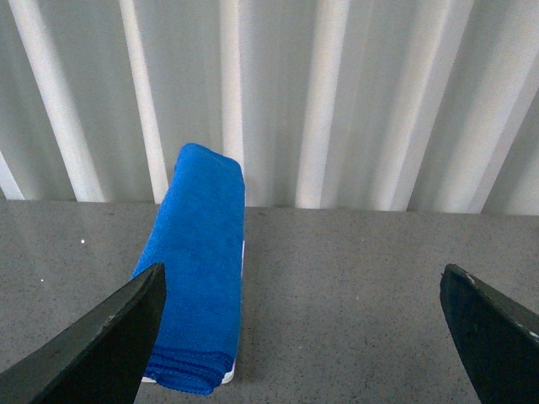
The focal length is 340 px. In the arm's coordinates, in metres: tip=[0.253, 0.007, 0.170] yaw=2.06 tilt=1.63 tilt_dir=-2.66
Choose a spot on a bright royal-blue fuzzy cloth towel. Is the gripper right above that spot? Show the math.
Bright royal-blue fuzzy cloth towel: at (198, 279)
Spot straight below the gripper: below the image
Offset right in the image ~ -0.069 m
Offset up in the image ~ 0.166 m
Image right, in the arm's axes = (cos(yaw), sin(yaw)) = (cos(2.06), sin(2.06)) = (-0.470, 0.883)
Image up, in the arm's axes = (-sin(yaw), cos(yaw)) = (-0.883, -0.470)
Move = offset right * image right + offset up * image up = -0.069 * (-0.470, 0.883) + 0.166 * (-0.883, -0.470) = (-0.114, -0.139) m
Goal = tip + move = (0.253, 0.007) + (-0.114, -0.139) = (0.139, -0.132) m
Distance to move = sqrt((-0.114)**2 + (-0.139)**2) = 0.180 m
Lined up (within 0.02 m)? 0.180 >= 0.02, so no
